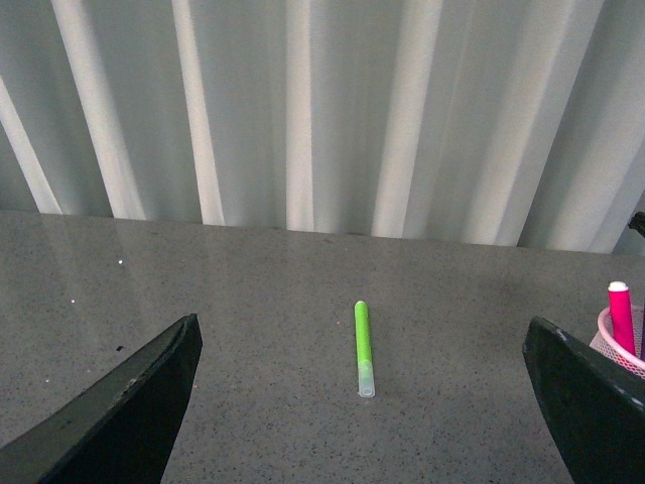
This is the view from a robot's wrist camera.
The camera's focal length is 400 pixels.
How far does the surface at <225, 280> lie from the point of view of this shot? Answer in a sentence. The z-distance from the camera to the surface at <225, 280> is 558 mm.
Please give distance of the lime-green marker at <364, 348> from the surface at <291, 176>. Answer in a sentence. A string stretched from the lime-green marker at <364, 348> to the surface at <291, 176> would measure 313 mm.
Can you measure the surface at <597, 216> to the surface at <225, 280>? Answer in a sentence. As the crow flies, the surface at <597, 216> to the surface at <225, 280> is 585 mm.
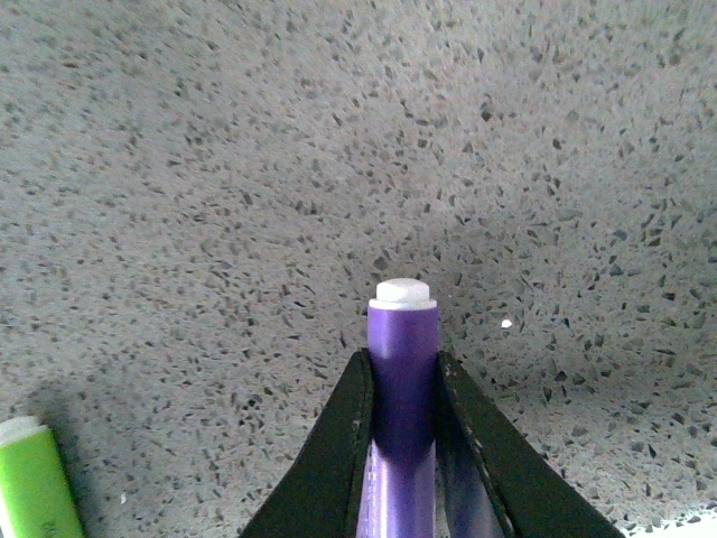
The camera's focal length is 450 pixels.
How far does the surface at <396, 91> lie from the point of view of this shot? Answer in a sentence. The z-distance from the camera to the surface at <396, 91> is 112 mm.
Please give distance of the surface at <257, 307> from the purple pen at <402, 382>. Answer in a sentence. A string stretched from the surface at <257, 307> to the purple pen at <402, 382> would measure 48 mm.
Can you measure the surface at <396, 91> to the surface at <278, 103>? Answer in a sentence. As the crow flies, the surface at <396, 91> to the surface at <278, 103> is 31 mm.
